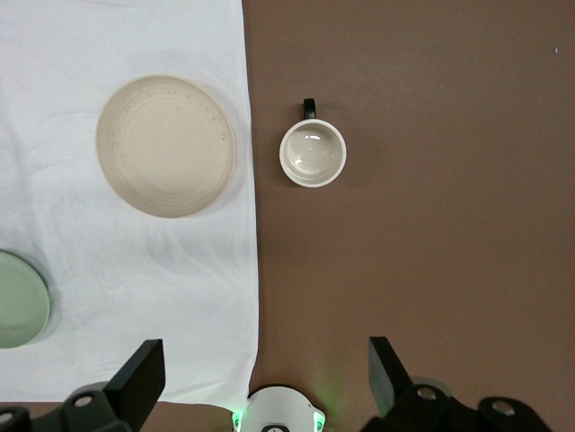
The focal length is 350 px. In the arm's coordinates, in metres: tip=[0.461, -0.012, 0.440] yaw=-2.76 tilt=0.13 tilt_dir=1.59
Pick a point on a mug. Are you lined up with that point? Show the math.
Mug: pixel (313, 153)
Going straight down, the gripper lands at: (292, 191)
Error right in the image: about 0.033 m
Error up in the image: about 0.064 m
Image right, in the arm's axes = (cos(yaw), sin(yaw)) = (cos(-2.76), sin(-2.76)) = (-0.928, -0.372)
Image up, in the arm's axes = (-sin(yaw), cos(yaw)) = (0.372, -0.928)
Move = error right * image right + error up * image up = 0.033 * (-0.928, -0.372) + 0.064 * (0.372, -0.928) = (-0.007, -0.072) m
Target = tip + move = (0.461, -0.012) + (-0.007, -0.072) = (0.454, -0.084) m
Length of the move = sqrt((-0.007)^2 + (-0.072)^2) = 0.072 m
Lined up (within 0.02 m)? 0.072 >= 0.02, so no
